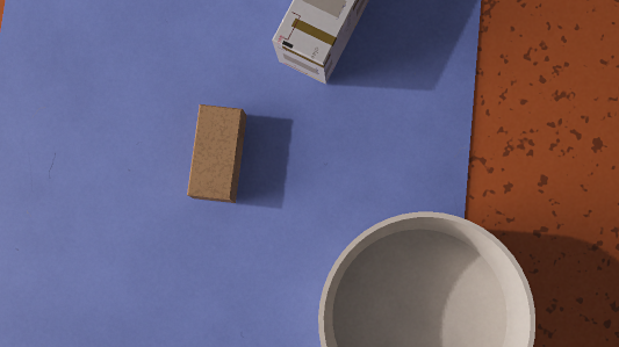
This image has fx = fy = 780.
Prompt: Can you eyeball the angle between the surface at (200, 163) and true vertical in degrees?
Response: About 90°

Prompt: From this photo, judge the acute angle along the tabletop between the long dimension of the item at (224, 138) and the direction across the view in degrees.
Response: About 83°

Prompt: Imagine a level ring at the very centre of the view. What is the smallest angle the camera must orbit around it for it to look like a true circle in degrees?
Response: About 9°

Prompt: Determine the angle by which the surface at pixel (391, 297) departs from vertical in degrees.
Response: About 90°

